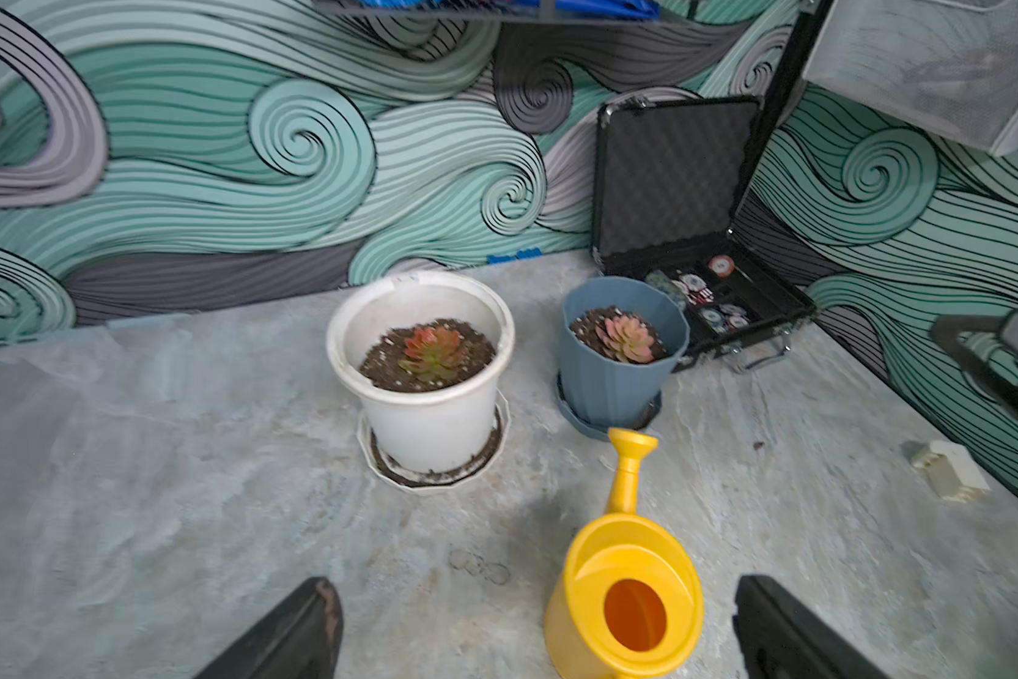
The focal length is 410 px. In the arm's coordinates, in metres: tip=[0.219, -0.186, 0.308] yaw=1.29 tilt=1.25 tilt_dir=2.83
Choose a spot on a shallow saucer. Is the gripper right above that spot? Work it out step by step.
Shallow saucer: at (425, 486)
Going straight down, the gripper lands: below the image
Error right in the image ≈ -0.090 m
Error up in the image ≈ 0.184 m
Image right, in the arm's axes = (cos(yaw), sin(yaw)) = (cos(1.29), sin(1.29)) = (0.277, 0.961)
Image up, in the arm's axes = (-sin(yaw), cos(yaw)) = (-0.961, 0.277)
Move = error right · image right + error up · image up = -0.090 · (0.277, 0.961) + 0.184 · (-0.961, 0.277) = (-0.202, -0.036) m
Target = tip + move = (0.219, -0.186) + (-0.202, -0.036) = (0.017, -0.222) m
Distance to move = √((-0.202)² + (-0.036)²) = 0.205 m
Lined up (within 0.02 m)? 0.205 ≥ 0.02, so no
